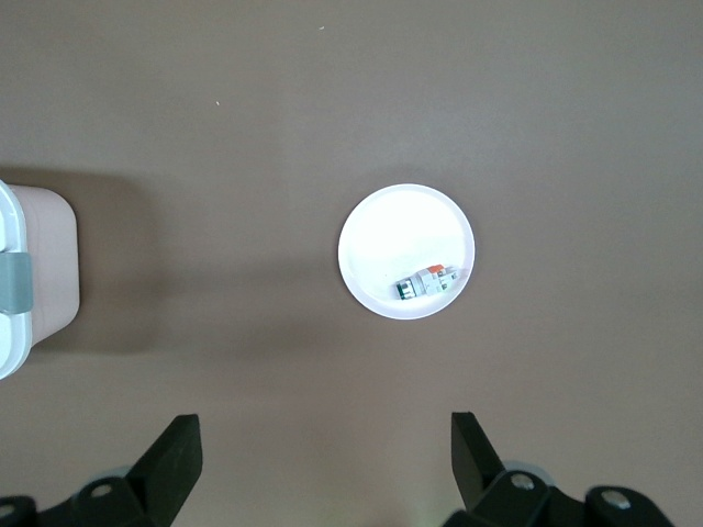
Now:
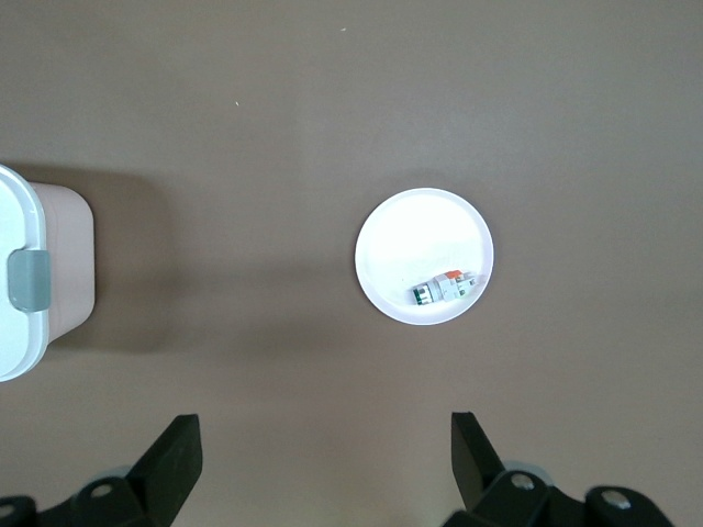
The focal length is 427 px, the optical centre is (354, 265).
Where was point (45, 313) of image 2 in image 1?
[28, 315]
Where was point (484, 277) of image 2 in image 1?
[466, 271]
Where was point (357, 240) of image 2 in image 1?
[340, 237]
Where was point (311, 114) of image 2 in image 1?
[292, 113]
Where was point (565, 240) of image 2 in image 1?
[544, 233]
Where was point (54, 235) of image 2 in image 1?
[35, 237]
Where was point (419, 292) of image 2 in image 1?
[402, 287]
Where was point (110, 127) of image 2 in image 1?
[90, 129]
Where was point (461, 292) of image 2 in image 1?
[444, 286]
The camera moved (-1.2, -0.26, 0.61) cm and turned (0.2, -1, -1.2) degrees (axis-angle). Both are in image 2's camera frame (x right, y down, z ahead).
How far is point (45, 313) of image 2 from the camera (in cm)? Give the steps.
Same point in image 1: (28, 315)
Lens distortion: small
Without the rotation = (28, 315) rotated by (-0.2, 1, 1.2) degrees = (39, 309)
Shift in x = 39 - 45 = -6 px, too small to triangulate
Depth ~ 45.5 cm
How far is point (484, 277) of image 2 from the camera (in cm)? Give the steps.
Same point in image 1: (466, 271)
Lens distortion: small
Without the rotation = (466, 271) rotated by (-0.2, 1, 1.2) degrees = (474, 275)
Shift in x = 474 - 484 = -10 px
Pixels from centre = 474 - 354 = 120 px
Depth = (focal length * move right - pixels from centre * move ahead) / shift = (427 * (-1.2) - 120 * 0.61) / (-10) = (-512.4 - 73.2) / (-10) = -585.6 / (-10) = 58.6 cm
